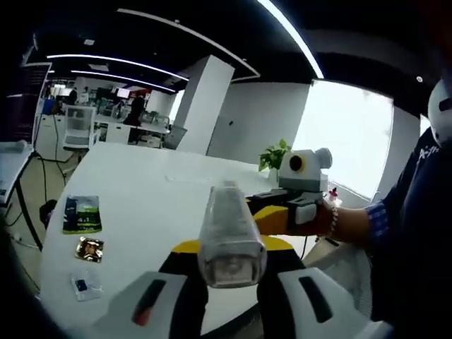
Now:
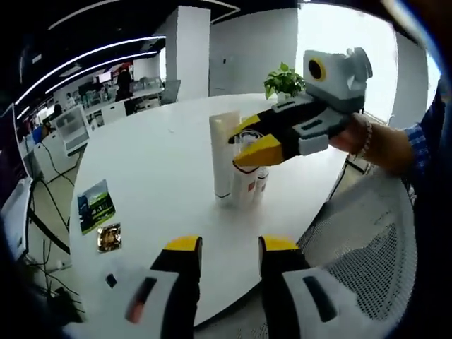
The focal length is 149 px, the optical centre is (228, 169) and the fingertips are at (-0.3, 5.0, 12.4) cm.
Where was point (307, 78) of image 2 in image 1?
[287, 171]
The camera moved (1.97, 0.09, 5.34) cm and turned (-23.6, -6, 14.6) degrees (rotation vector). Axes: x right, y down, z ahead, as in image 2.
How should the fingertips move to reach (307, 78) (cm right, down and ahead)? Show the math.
In image 1: (287, 171)
Lens distortion: too large to triangulate
Depth ~ 13.9 cm
Right of the camera ~ 9.7 cm
Down from the camera ~ -11.2 cm
From the fingertips = (right, down, depth) - fingertips = (9.7, -11.2, 13.9) - (-0.3, 5.0, 12.4) = (10.0, -16.2, 1.5) cm
Between the fingers? no
